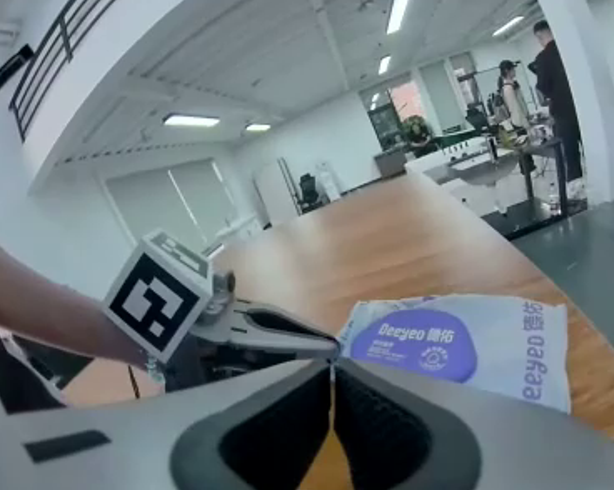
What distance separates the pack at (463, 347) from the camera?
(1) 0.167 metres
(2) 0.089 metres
1
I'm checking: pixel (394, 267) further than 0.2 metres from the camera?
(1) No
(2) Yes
2
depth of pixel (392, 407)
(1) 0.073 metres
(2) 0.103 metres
1
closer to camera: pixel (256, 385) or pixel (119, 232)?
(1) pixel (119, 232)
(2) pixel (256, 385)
2
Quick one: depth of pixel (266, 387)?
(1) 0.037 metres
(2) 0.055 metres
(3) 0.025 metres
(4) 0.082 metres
4
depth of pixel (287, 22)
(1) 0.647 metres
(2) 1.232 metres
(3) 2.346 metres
3
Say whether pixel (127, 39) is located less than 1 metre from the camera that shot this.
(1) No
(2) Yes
1
